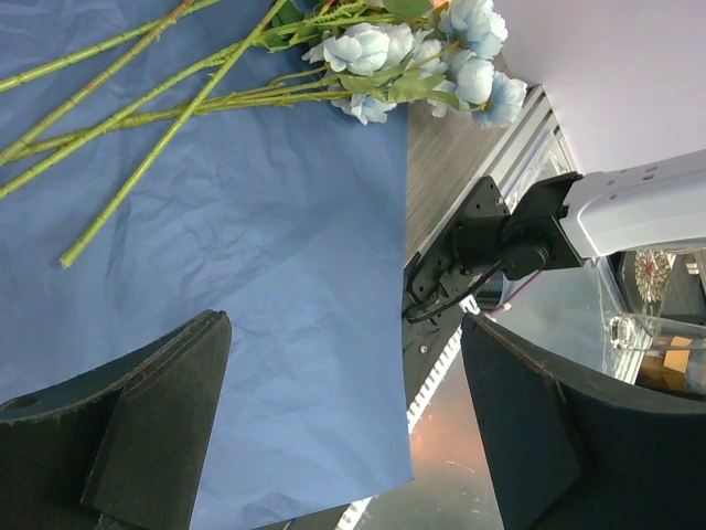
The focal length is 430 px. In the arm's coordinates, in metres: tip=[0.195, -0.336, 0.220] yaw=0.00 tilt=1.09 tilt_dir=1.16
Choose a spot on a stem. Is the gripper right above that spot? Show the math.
Stem: at (79, 55)
Going straight down, the gripper lands at: (174, 308)
Error right in the image ≈ -0.065 m
Error up in the image ≈ 0.161 m
Image right, in the arm's axes = (cos(yaw), sin(yaw)) = (cos(0.00), sin(0.00)) = (1.000, 0.000)
Image up, in the arm's axes = (-sin(yaw), cos(yaw)) = (0.000, 1.000)
Move = error right * image right + error up * image up = -0.065 * (1.000, 0.000) + 0.161 * (0.000, 1.000) = (-0.065, 0.161) m
Target = tip + move = (0.195, -0.336) + (-0.065, 0.161) = (0.130, -0.175) m
Length of the move = sqrt((-0.065)^2 + 0.161^2) = 0.174 m
Lined up (within 0.02 m)? 0.174 >= 0.02, so no
